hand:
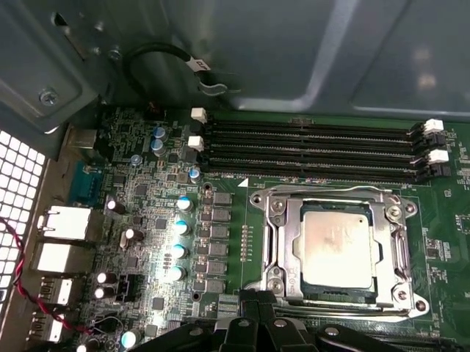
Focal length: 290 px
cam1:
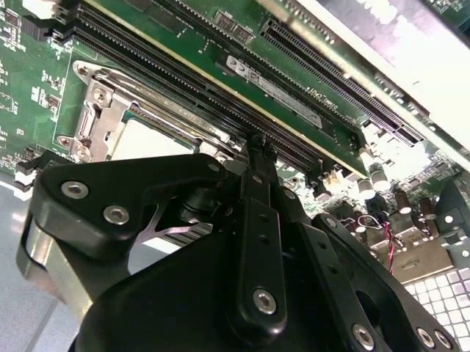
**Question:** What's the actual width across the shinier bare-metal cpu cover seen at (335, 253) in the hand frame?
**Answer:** ~4.4 cm

